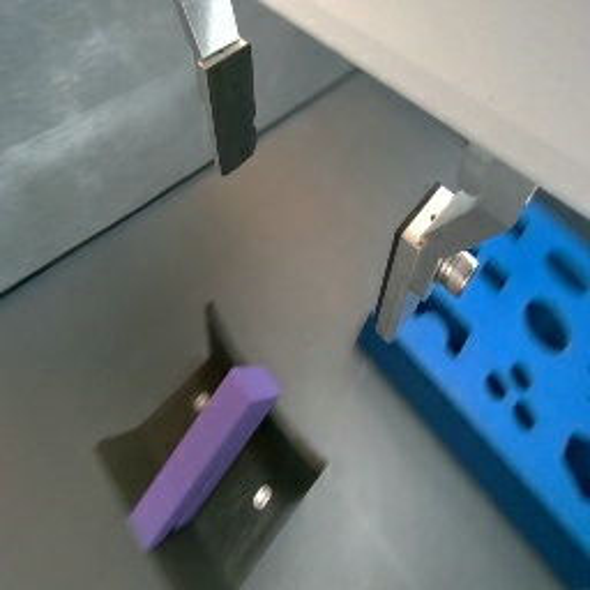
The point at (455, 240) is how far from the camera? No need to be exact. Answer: approximately 10 cm
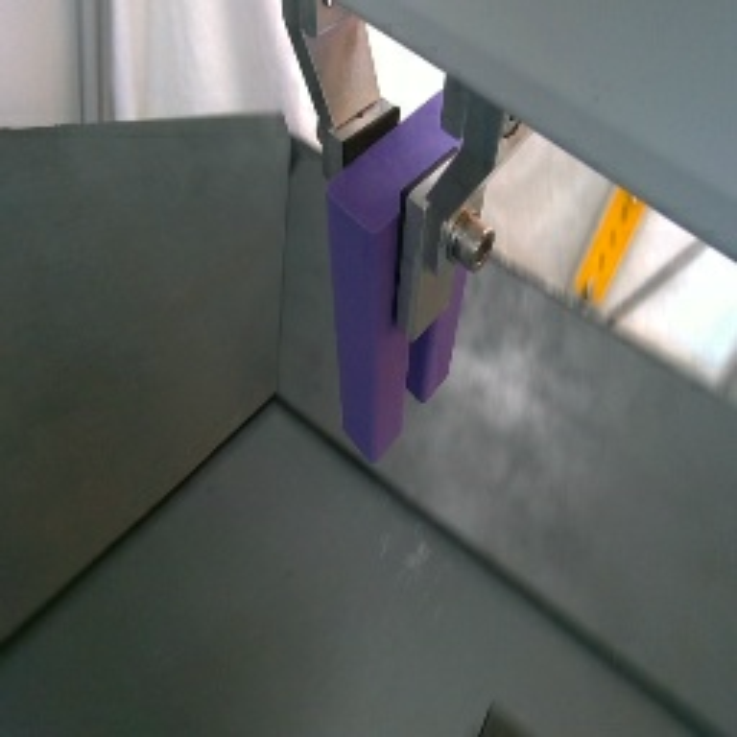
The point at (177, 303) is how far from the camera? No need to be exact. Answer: approximately 36 cm
